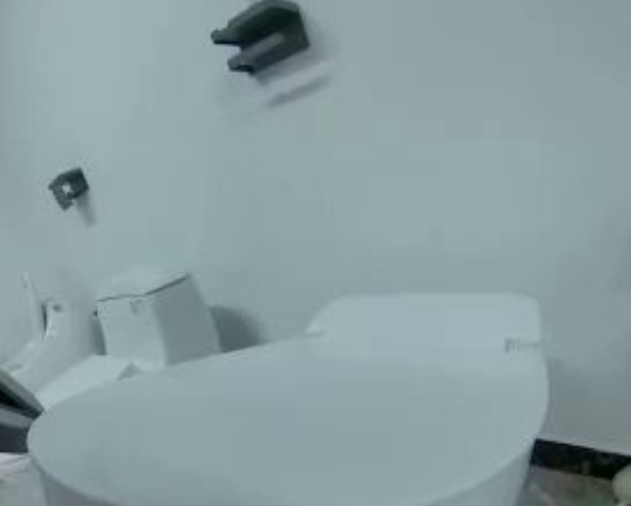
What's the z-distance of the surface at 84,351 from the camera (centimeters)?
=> 148.5 cm
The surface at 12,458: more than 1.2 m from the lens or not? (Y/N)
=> N
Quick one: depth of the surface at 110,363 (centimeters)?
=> 83.3 cm
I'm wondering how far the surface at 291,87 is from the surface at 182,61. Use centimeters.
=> 34.6 cm
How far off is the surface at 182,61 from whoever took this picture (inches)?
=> 35.9 in
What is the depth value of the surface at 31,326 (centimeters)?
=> 186.3 cm
